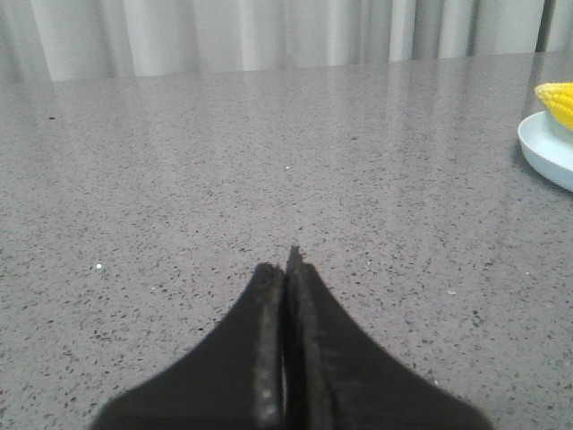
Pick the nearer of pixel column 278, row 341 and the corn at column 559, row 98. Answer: Pixel column 278, row 341.
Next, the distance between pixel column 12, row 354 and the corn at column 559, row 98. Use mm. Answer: 411mm.
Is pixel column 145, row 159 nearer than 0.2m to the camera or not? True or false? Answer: False.
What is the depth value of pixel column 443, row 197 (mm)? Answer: 303mm.
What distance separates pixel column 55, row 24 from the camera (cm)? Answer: 66.5cm.
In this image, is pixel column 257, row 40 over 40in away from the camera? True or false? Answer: False.
